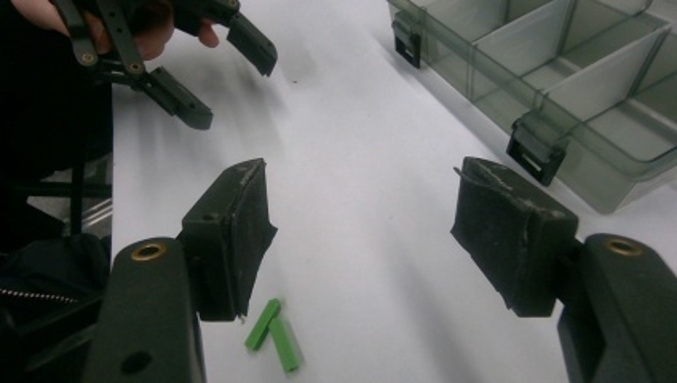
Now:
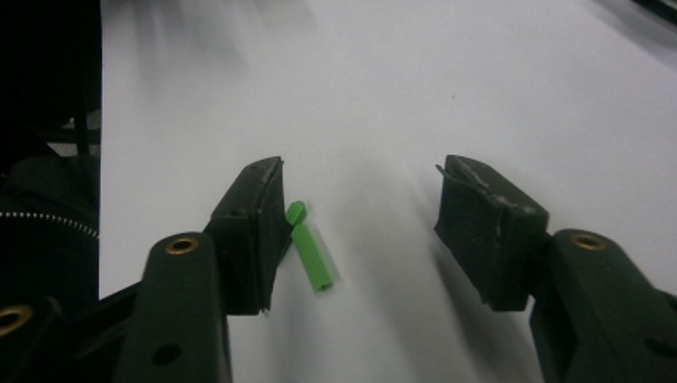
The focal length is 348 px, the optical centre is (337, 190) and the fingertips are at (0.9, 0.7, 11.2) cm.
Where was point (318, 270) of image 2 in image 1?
[288, 356]
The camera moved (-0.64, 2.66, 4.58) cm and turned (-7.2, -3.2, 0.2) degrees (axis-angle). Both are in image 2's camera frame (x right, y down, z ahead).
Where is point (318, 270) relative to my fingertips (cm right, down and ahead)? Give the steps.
Same point in image 1: (288, 356)
Lens distortion: small
With the camera's turn undone = (288, 356) rotated by (7.2, 3.2, -0.2) degrees = (310, 304)
Disparity in y = 304 - 270 = 34 px
Pixels from centre = 304 - 190 = 114 px
Depth = (focal length · move down - pixels from centre · move ahead) / disparity = (348 · 2.66 - 114 · 4.58) / 34 = (925.68 - 522.12) / 34 = 403.56 / 34 = 11.9 cm
Right of the camera = (x - centre x) · depth / focal length = (318 - 337) · 11.9 / 348 = -0.6 cm
Down from the camera = (y - centre y) · depth / focal length = (270 - 190) · 11.9 / 348 = 2.7 cm
From the fingertips = (right, down, depth) - fingertips = (-0.6, 2.7, 11.9) - (0.9, 0.7, 11.2) = (-1.5, 2.0, 0.7) cm
Between the fingers? no
